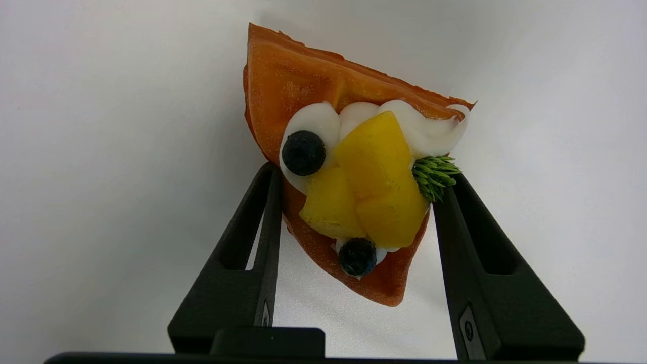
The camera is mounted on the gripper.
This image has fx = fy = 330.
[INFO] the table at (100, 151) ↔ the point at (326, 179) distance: 118 mm
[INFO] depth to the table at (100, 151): 155 mm
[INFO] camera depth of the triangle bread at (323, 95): 117 mm
